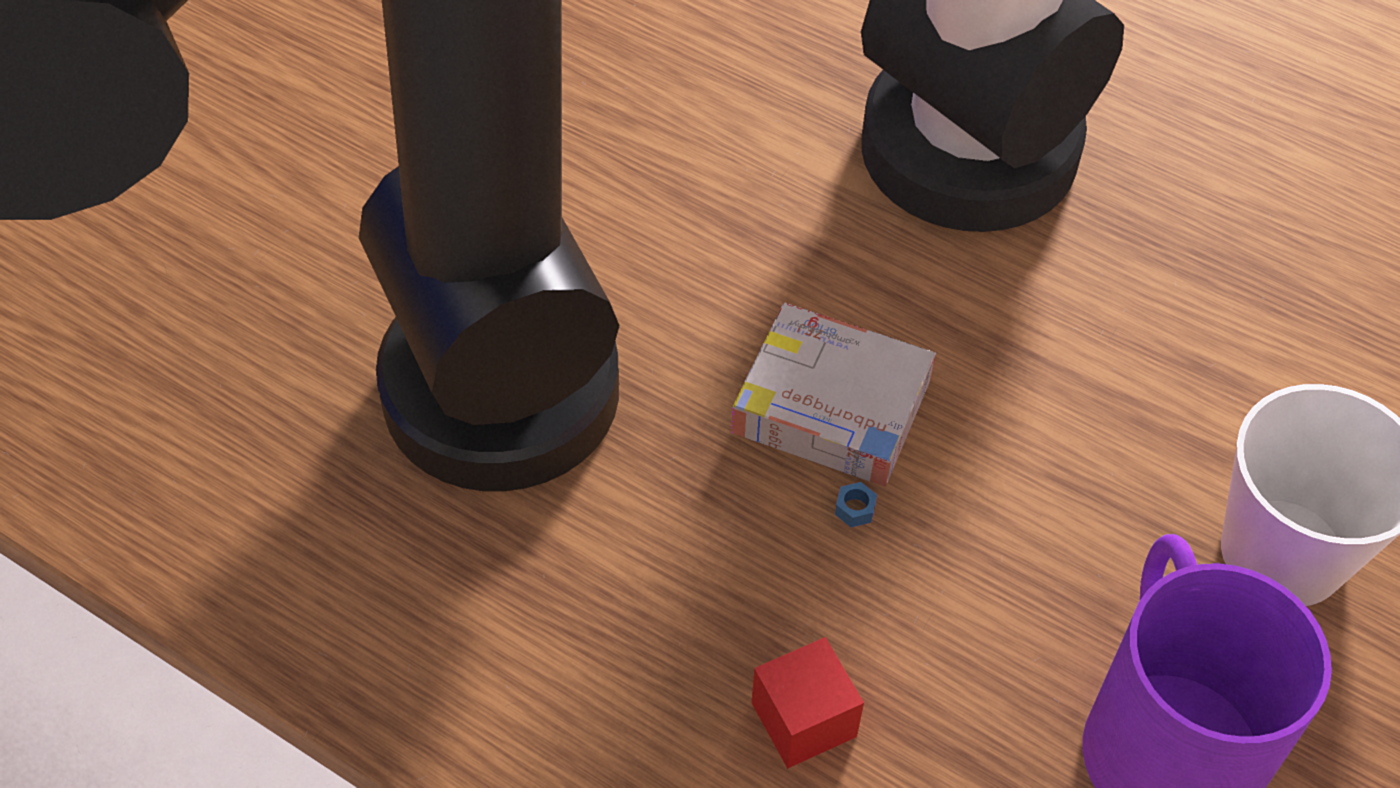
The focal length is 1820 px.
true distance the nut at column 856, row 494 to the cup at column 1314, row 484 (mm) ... 233
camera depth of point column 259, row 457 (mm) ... 954
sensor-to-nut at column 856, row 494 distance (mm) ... 940
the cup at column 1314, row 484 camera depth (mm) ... 928
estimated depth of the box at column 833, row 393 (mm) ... 951
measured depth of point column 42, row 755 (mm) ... 1560
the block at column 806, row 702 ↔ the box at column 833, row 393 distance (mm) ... 184
